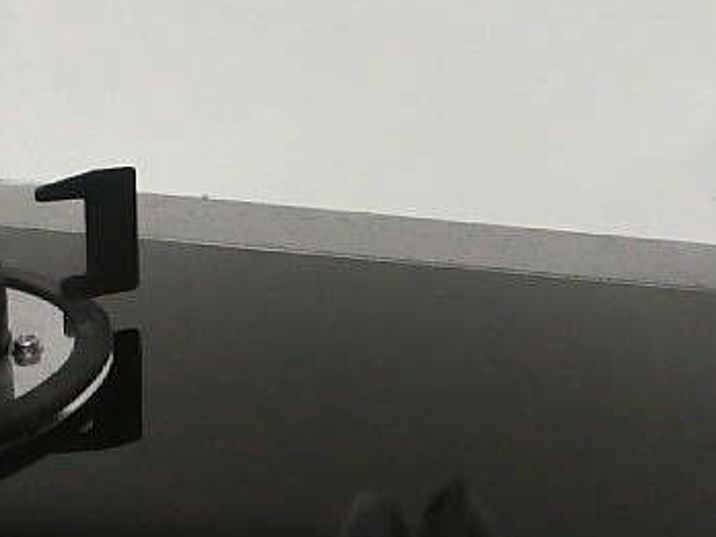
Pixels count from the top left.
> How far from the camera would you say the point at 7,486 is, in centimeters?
about 30.3 cm
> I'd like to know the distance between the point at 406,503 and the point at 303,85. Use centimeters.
about 31.6 cm
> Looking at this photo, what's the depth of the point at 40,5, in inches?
about 22.3 in
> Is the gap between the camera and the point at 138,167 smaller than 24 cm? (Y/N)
N
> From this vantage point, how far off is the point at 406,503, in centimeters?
about 30.1 cm
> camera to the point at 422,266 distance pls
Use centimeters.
about 49.4 cm
